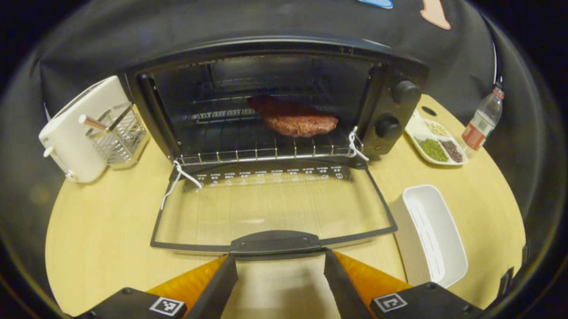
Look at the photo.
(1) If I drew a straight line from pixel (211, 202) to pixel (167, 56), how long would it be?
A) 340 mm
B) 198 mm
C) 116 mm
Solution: B
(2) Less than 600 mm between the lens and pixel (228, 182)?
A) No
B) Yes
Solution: B
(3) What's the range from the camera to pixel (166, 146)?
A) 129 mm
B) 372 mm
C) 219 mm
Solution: C
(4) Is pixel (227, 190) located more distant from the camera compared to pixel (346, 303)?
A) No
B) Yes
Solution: B
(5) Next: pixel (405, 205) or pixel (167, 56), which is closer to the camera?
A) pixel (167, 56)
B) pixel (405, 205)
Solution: A
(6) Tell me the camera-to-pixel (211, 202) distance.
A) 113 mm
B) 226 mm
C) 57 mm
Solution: B
